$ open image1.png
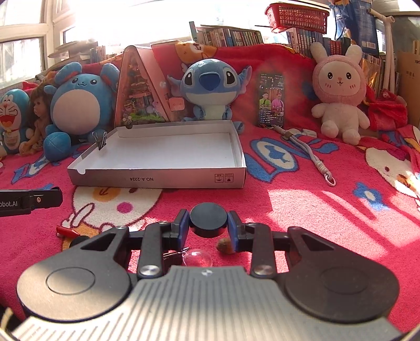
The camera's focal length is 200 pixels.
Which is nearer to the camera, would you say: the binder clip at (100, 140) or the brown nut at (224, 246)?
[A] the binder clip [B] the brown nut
[B]
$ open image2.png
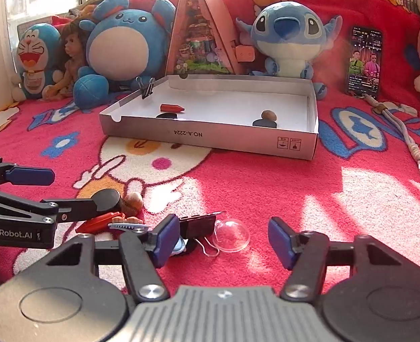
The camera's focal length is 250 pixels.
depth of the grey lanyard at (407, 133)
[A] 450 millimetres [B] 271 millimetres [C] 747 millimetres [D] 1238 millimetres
[B]
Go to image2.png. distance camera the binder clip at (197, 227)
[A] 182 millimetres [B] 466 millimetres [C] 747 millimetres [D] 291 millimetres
[A]
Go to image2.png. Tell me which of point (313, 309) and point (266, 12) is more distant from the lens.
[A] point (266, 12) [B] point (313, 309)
[A]
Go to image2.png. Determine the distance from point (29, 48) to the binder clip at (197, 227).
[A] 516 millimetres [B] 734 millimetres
[B]
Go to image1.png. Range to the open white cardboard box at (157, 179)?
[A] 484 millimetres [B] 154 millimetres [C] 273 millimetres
[C]
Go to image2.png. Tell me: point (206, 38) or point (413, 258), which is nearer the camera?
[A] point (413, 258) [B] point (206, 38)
[A]
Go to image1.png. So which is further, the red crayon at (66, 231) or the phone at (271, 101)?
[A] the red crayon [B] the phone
[B]
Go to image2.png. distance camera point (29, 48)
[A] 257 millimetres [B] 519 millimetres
[B]
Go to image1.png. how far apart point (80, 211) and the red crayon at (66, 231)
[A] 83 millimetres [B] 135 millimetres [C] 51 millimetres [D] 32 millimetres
[C]
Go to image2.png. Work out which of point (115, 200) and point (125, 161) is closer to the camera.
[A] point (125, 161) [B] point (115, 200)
[B]
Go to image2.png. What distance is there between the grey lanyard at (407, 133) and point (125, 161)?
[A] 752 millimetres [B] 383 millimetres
[B]
